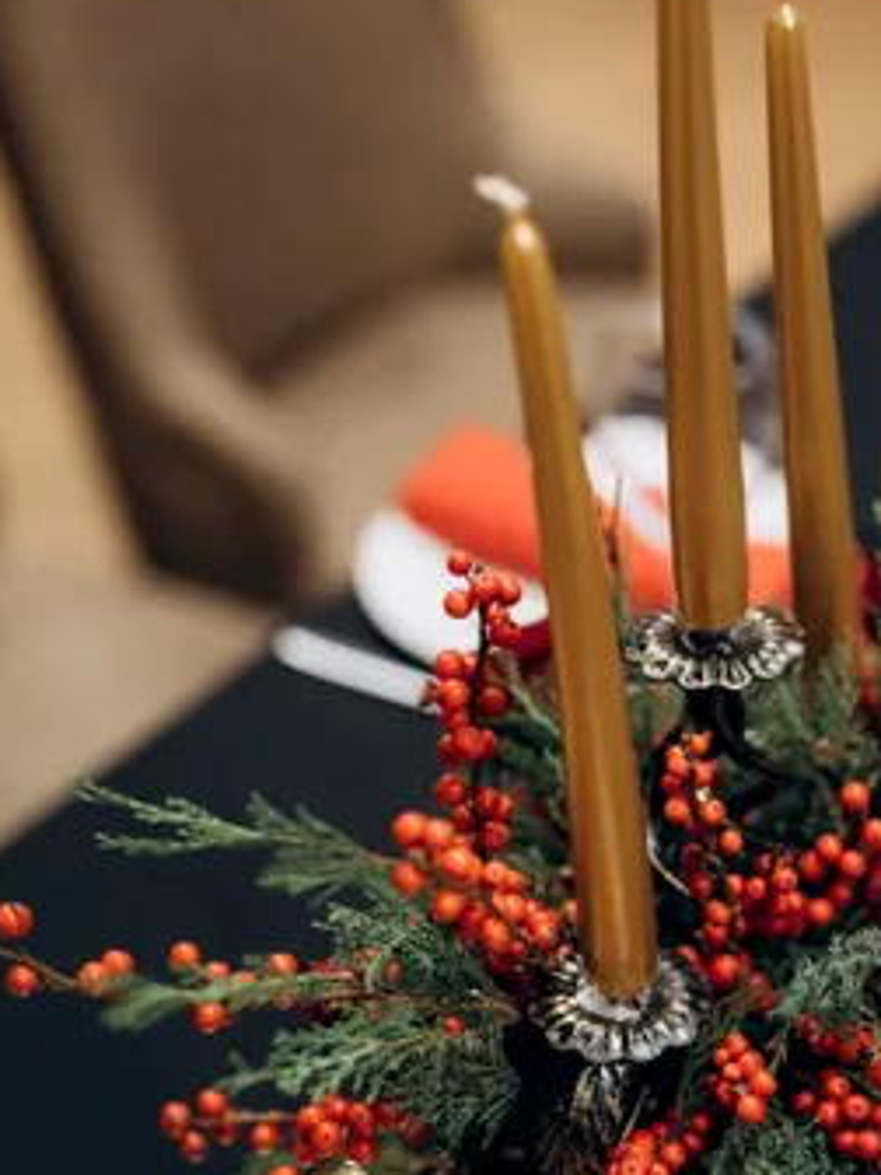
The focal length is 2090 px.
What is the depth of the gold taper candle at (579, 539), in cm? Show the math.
Endpoints: (517, 187), (631, 999)
Actual size ~ 22.0 cm
Apparent size = sqrt((631 - 517)**2 + (999 - 187)**2) = 820 px
Depth = focal length * actual size / apparent size = 2090 * 22.0 / 820 = 56.1 cm
